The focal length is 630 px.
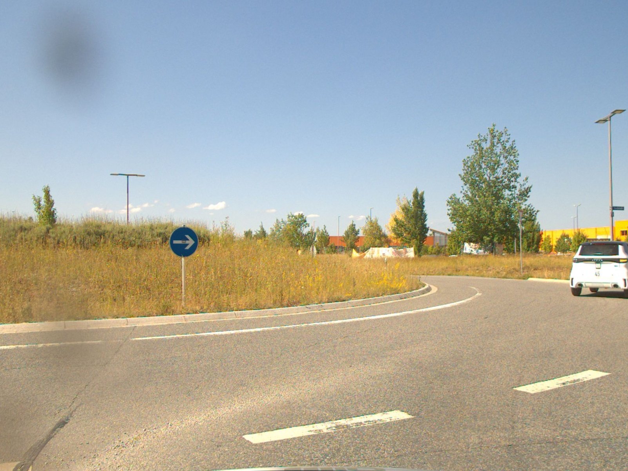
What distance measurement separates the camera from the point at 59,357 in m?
7.93

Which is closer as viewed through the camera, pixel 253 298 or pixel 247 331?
pixel 247 331

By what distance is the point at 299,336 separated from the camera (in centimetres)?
946

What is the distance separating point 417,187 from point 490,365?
53062mm

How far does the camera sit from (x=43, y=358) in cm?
774

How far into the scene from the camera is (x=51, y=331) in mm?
9806

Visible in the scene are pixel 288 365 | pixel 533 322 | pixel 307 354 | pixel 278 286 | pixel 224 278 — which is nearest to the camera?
pixel 288 365

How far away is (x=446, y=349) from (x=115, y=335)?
16.1ft

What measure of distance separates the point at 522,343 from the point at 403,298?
6.98 metres

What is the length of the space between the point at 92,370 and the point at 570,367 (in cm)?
541

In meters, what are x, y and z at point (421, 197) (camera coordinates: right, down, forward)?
(10.02, -3.41, 59.44)

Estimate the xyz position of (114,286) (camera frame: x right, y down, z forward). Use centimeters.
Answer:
(-432, 105, 1363)

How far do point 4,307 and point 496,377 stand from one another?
8.25m

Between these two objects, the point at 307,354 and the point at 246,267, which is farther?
the point at 246,267

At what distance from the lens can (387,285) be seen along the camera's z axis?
16306mm

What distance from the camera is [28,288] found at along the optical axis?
13289mm

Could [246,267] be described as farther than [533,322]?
Yes

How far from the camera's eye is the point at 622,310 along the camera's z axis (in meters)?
13.2

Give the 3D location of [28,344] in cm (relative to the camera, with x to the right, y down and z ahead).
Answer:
(-401, 146, 883)

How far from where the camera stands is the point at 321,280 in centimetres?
1705

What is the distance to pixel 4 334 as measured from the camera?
9.63 m

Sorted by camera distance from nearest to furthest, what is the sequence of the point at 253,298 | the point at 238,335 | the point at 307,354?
1. the point at 307,354
2. the point at 238,335
3. the point at 253,298

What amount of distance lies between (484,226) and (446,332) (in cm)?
4275
